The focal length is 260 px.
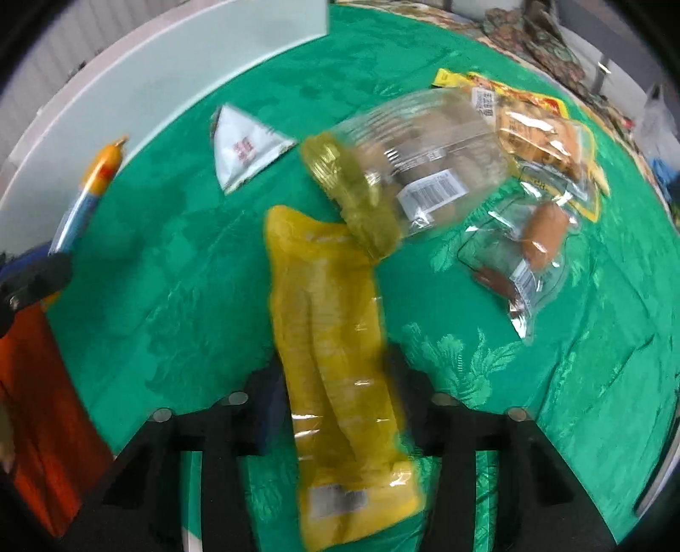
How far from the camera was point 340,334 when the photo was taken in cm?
10.8

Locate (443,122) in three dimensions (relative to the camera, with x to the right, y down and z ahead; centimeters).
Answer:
(5.0, -7.4, 10.0)

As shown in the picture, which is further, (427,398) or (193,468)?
(193,468)

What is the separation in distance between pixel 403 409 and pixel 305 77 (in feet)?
0.92

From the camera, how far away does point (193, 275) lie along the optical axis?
14.0 cm

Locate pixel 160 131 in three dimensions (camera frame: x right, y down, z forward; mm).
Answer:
(-173, -147, 184)

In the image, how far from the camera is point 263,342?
0.13m

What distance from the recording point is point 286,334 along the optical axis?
4.26 inches

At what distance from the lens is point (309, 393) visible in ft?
0.33

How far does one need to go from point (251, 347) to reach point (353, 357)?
0.06 meters

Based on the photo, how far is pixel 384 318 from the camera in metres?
0.13

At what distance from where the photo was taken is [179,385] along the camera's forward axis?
121 mm

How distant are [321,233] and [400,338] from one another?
6.6 centimetres

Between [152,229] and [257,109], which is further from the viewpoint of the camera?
[257,109]

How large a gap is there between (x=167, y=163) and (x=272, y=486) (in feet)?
0.80

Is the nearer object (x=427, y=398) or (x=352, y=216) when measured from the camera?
(x=427, y=398)

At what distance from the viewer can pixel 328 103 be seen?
0.18 meters

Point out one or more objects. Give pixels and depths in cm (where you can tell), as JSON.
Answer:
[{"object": "yellow packet", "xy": [539, 127]}, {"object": "sausage pack", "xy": [531, 250]}, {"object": "long yellow snack pouch", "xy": [336, 351], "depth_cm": 10.5}]
